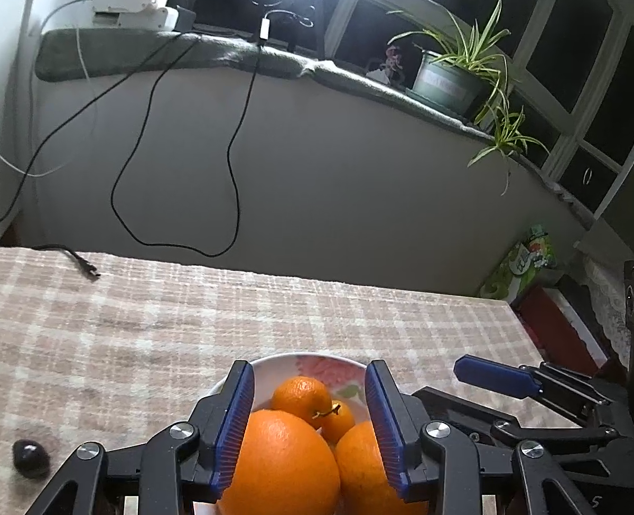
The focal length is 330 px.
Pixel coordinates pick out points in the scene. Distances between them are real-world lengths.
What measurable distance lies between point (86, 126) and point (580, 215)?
4.152ft

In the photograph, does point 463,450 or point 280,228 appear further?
point 280,228

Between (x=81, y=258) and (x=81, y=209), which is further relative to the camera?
(x=81, y=209)

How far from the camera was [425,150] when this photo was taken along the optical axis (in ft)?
1.851

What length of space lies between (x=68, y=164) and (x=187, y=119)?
21.4cm

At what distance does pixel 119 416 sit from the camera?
162 mm

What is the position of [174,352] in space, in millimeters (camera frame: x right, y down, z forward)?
(-106, 68, 217)

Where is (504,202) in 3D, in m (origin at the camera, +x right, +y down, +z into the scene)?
(0.459, -0.144, 0.700)

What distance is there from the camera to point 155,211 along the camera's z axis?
505 mm

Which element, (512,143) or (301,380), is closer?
(301,380)

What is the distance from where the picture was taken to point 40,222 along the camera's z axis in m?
0.433

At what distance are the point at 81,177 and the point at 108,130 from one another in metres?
0.097

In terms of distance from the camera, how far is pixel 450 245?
752mm

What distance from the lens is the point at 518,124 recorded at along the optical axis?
16.91 inches

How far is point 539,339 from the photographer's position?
0.742m

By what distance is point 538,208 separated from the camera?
2.439ft

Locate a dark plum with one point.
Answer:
(31, 458)
